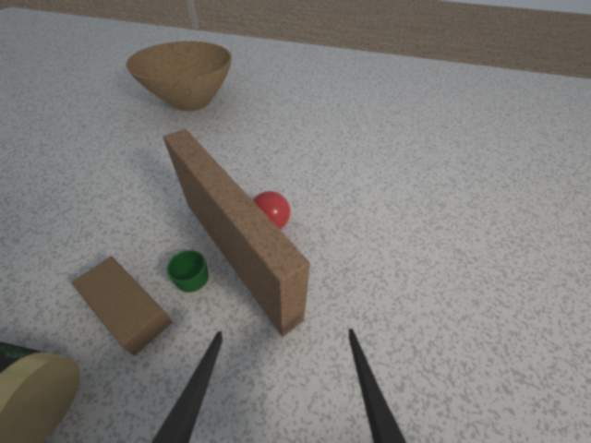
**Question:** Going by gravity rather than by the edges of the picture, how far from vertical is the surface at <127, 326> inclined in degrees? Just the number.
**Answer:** 90

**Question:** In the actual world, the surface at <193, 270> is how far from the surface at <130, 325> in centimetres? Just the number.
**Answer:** 6

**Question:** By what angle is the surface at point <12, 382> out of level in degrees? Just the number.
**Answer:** 13

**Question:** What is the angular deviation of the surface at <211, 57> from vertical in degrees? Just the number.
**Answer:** 30

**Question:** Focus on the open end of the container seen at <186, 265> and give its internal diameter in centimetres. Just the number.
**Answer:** 3

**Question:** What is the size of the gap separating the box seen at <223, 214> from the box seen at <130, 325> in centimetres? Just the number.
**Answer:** 6

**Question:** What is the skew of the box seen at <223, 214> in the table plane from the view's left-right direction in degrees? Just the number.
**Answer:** 53

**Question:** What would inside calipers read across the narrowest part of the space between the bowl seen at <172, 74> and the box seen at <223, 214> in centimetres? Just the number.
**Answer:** 15

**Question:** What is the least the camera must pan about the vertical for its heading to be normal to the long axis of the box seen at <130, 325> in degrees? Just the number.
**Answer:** 40

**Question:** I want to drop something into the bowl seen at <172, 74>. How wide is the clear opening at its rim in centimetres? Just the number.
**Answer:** 14

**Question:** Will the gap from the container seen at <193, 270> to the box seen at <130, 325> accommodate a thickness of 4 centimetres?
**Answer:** no

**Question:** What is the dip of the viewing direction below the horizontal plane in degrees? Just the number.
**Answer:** 49

